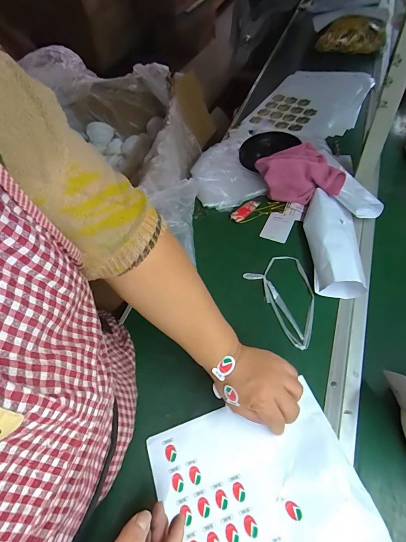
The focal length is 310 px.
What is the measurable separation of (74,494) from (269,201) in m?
0.56

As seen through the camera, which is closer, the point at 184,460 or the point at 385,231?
the point at 184,460

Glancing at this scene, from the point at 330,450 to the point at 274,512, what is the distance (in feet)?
0.31

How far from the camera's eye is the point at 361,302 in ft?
1.53

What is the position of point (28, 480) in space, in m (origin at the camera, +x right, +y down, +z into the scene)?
(-0.117, 0.139, 0.205)

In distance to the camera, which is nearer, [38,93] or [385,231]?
[38,93]

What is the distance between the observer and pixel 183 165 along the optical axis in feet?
2.56

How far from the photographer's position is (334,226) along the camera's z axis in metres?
0.54

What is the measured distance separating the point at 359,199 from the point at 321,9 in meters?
0.91

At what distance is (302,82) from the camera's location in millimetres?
957

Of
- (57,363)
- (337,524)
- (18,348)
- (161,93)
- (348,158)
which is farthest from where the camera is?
(161,93)

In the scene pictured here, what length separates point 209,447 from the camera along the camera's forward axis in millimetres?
395

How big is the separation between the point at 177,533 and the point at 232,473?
0.10 meters

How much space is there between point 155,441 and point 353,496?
24.0 centimetres

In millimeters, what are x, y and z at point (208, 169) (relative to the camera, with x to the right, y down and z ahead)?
(14, -241, 732)

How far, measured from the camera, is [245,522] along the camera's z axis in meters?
0.34

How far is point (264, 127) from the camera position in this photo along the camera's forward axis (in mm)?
772

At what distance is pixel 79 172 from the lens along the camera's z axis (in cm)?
25.5

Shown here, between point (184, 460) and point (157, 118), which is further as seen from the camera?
point (157, 118)

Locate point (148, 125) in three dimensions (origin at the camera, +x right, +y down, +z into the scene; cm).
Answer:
(-18.3, -48.7, 103.0)

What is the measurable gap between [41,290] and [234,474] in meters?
0.32

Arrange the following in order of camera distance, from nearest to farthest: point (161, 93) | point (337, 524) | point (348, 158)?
point (337, 524), point (348, 158), point (161, 93)

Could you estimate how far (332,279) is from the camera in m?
0.47
